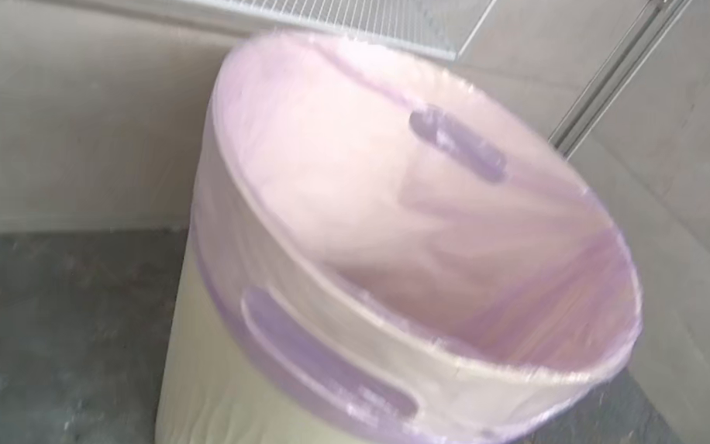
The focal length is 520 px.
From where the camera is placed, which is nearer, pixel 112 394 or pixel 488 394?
pixel 488 394

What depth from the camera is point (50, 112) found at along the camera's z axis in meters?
0.474

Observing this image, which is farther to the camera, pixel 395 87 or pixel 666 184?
pixel 666 184

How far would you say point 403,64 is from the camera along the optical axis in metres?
0.394

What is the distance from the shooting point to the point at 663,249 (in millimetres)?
760

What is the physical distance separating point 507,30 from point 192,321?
1.747 feet

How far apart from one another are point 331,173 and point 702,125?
1.907 feet

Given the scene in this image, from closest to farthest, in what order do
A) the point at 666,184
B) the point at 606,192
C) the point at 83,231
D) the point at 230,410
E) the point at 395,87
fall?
the point at 230,410, the point at 395,87, the point at 83,231, the point at 666,184, the point at 606,192

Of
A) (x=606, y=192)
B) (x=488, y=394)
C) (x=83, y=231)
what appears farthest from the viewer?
(x=606, y=192)

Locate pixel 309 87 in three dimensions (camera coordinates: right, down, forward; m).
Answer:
(-0.032, -0.090, 0.374)

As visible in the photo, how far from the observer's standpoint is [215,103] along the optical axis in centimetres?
24.7

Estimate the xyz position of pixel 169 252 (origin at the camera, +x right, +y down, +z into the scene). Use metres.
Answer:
(-0.198, 0.030, 0.565)

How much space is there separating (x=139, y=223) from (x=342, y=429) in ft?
1.351

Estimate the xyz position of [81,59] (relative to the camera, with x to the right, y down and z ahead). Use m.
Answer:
(-0.232, -0.129, 0.454)

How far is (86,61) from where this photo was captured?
0.457 meters

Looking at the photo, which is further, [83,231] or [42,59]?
[83,231]

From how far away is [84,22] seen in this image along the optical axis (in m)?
0.437

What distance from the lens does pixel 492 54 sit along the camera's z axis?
66.5 centimetres

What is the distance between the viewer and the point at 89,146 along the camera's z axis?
510mm

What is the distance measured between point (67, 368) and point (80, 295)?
72 mm

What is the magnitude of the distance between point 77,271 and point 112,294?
1.53 inches

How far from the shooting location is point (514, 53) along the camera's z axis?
0.683 metres

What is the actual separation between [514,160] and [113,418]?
1.226 ft
